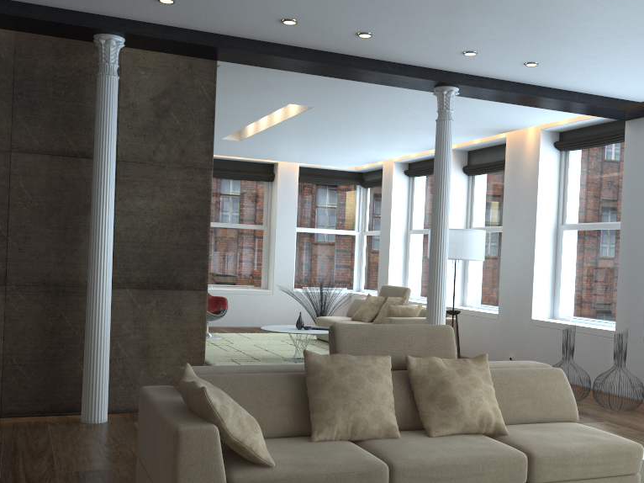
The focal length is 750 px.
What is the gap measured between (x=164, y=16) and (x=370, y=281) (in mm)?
9222

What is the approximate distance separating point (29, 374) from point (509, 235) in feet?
20.3

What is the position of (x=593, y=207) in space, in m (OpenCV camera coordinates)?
(3.20, -0.40, 8.75)

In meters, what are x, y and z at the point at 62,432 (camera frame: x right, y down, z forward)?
(-1.84, 1.35, 5.26)

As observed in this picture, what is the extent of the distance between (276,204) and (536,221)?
569 centimetres

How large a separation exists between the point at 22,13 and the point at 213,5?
136 cm

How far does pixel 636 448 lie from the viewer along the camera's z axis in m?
3.98

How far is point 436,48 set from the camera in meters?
5.91

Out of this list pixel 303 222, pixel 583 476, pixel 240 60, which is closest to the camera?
pixel 583 476

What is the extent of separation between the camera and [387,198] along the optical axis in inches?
507

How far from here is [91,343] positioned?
5577mm

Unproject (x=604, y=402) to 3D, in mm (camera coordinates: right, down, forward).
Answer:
(2719, 1552, 7090)

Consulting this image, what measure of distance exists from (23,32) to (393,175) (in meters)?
7.87

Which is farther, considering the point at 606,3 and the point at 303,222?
the point at 303,222

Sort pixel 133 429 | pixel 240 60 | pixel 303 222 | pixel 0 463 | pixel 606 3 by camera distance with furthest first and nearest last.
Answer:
pixel 303 222 → pixel 240 60 → pixel 133 429 → pixel 606 3 → pixel 0 463

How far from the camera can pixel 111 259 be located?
5662 mm

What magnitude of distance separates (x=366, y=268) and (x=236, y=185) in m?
2.93

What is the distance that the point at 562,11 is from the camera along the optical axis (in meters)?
4.93

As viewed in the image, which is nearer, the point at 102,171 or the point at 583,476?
the point at 583,476

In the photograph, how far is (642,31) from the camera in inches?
207

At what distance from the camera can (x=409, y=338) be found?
427 cm

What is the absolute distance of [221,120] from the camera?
958cm
